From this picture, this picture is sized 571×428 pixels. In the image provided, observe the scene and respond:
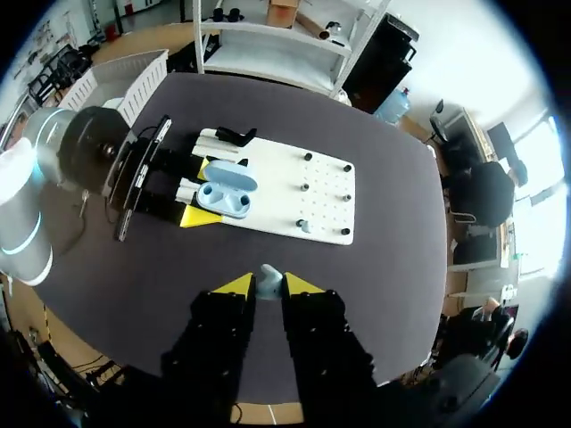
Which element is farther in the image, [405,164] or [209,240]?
[405,164]

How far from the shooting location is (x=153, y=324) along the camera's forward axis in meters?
0.211

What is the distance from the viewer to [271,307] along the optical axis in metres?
0.256

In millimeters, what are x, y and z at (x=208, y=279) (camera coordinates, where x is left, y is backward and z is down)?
(97, -251, 105)

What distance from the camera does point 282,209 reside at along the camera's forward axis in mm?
293

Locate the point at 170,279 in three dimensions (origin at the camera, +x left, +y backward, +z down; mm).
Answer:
(156, -239, 108)

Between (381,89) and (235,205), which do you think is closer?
(235,205)

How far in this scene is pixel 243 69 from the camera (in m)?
1.187

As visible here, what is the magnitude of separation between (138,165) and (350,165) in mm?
329

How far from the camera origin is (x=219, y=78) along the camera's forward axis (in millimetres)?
365

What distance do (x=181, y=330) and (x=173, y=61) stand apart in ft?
6.232

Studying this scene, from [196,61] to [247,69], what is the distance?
0.490 m

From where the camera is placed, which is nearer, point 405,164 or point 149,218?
point 149,218

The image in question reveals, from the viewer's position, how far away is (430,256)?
1.094 ft

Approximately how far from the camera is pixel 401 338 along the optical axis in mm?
267

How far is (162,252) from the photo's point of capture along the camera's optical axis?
0.247 m

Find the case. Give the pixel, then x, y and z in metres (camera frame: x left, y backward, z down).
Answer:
(227, 196), at (0.035, -0.138, -0.008)

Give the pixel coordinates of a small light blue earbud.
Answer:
(269, 280)

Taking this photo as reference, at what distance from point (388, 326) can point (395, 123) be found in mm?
1829
